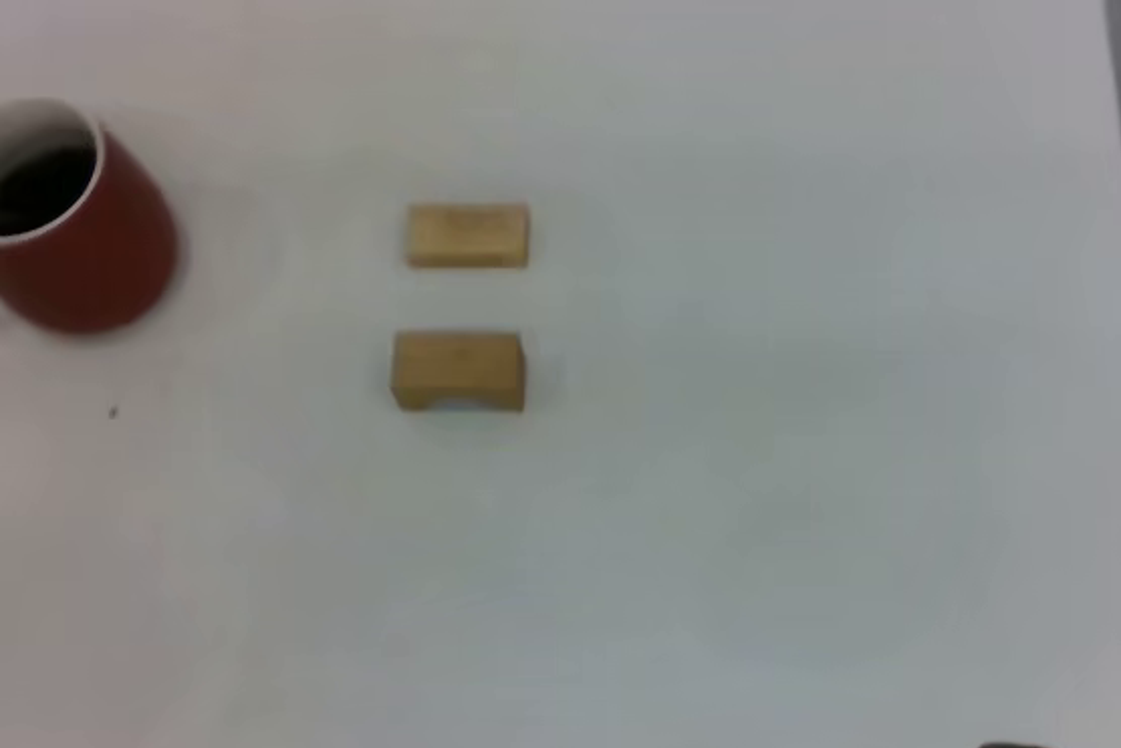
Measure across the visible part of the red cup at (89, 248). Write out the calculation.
True size ≈ 10.1 cm
Edge pixels: (89, 117), (89, 331)
Apparent size = 331 - 117 = 214 px
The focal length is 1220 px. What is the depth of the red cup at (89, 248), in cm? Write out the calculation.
Distance from the camera = focal length * true size / apparent size = 1220 * 10.1 / 214 = 57.6 cm
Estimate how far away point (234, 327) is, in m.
0.623
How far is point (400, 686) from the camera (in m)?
0.558
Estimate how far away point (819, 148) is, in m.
0.659
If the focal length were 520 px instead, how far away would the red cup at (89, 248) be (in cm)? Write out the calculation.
Distance from the camera = focal length * true size / apparent size = 520 * 10.1 / 214 = 24.5 cm
